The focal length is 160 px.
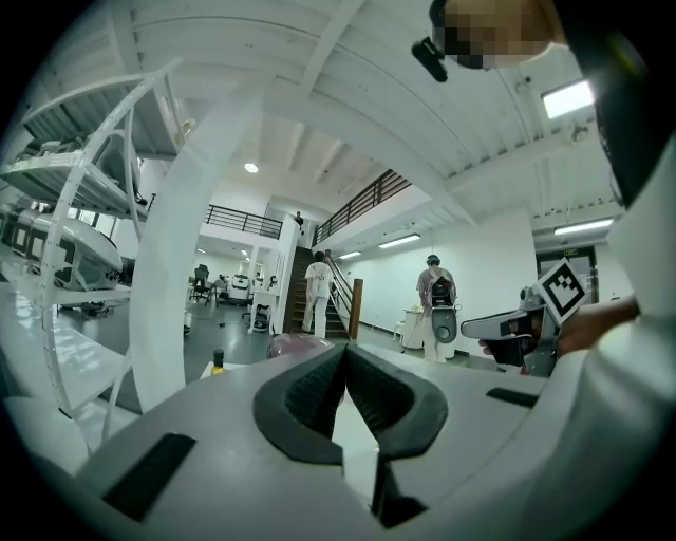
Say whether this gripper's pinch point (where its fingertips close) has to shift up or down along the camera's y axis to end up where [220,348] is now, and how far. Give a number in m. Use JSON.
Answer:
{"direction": "down", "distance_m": 0.974}

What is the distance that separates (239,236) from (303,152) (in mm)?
4219

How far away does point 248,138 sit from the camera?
4.496 metres

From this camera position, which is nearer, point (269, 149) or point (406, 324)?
point (406, 324)

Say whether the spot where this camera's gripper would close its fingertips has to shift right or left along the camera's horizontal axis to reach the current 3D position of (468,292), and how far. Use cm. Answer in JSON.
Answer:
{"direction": "right", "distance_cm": 225.7}

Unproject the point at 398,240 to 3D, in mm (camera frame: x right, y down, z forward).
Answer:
(1258, -604, 3384)

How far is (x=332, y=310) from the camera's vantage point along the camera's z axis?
150.27 inches

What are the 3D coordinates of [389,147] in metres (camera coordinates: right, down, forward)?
(0.499, -1.271, 1.409)

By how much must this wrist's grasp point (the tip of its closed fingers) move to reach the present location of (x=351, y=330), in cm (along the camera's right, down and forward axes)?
(18.4, 123.4, 302.7)

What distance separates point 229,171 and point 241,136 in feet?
22.578

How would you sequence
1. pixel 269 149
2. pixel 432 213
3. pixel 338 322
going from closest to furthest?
pixel 432 213 → pixel 338 322 → pixel 269 149

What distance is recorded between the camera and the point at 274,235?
6481 mm

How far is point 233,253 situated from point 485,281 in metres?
7.914

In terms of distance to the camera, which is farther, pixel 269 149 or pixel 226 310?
pixel 269 149

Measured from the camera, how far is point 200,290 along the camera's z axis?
3.813 m

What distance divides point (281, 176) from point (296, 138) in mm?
2141

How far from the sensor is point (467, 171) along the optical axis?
154.9 cm

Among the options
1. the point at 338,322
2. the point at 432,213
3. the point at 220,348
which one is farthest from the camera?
the point at 338,322

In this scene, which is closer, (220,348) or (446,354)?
(220,348)

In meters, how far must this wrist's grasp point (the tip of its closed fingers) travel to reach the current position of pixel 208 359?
2.083

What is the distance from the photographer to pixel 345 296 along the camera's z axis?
3.680m

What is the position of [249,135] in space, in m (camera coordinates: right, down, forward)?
(-3.393, -4.873, 4.374)

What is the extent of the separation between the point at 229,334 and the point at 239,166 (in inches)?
276.81

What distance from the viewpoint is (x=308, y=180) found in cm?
703.6

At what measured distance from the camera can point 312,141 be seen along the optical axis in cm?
497.7

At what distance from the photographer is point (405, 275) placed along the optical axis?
3803 millimetres

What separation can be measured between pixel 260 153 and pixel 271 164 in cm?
74.7
